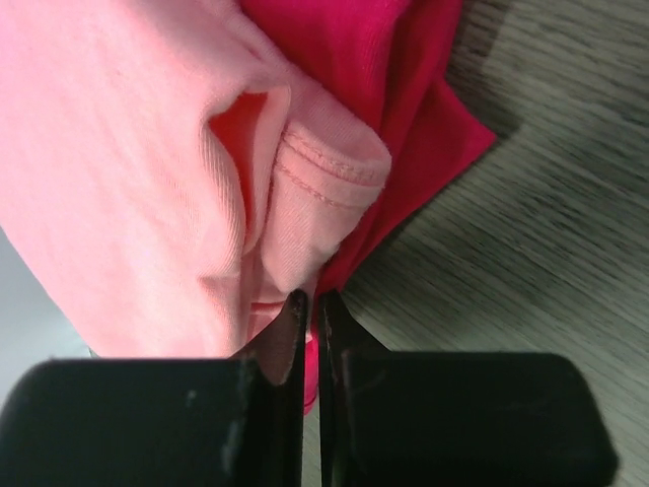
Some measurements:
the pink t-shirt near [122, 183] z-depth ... 12.5 cm
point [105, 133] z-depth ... 11.4 cm
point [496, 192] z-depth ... 9.9 cm
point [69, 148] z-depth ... 13.8 cm
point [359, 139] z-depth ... 8.1 cm
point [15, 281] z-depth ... 35.8 cm
